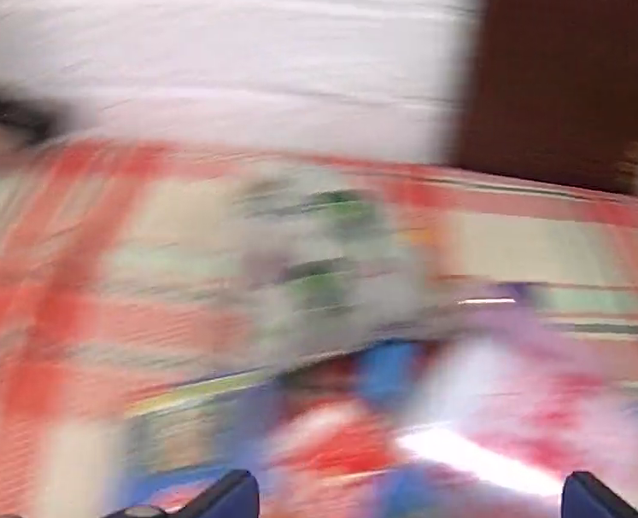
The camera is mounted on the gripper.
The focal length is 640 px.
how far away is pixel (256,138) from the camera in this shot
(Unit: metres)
0.487 m
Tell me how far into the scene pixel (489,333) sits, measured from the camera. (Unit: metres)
0.265 m
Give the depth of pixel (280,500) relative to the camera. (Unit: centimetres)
21.6 cm
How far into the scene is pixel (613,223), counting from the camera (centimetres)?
43.1 cm
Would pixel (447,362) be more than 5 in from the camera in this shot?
yes
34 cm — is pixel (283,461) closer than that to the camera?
yes
